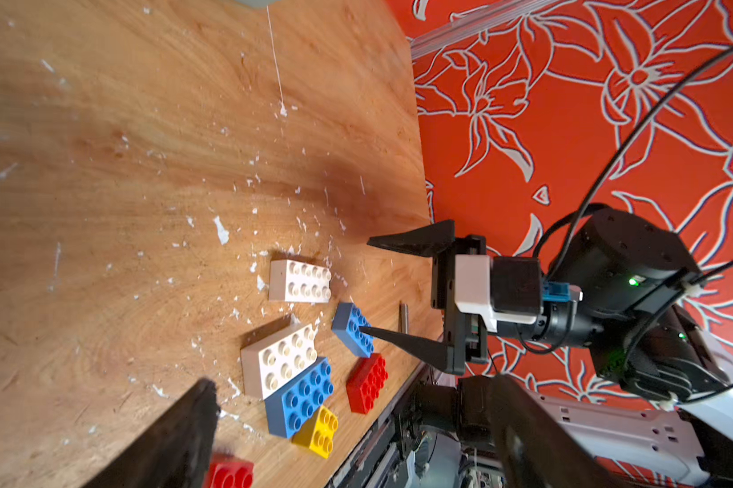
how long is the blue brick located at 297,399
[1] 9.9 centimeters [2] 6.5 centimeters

[2]

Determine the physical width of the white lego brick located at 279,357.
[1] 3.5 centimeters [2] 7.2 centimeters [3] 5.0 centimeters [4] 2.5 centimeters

[1]

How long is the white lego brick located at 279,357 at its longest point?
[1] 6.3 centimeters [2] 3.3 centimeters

[1]

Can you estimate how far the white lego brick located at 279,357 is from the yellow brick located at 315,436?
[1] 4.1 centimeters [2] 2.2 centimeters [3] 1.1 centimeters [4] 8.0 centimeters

[4]

